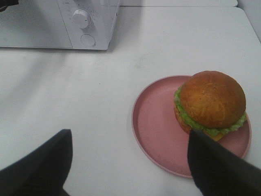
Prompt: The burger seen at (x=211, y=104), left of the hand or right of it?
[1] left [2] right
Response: 2

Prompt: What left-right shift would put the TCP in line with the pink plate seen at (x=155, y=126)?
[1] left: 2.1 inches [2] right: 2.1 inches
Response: 2

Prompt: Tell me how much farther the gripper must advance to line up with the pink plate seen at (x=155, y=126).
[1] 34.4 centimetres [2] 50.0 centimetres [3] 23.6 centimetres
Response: 3

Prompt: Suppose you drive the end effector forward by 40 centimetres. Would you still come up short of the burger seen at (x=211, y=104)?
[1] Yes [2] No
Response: 2

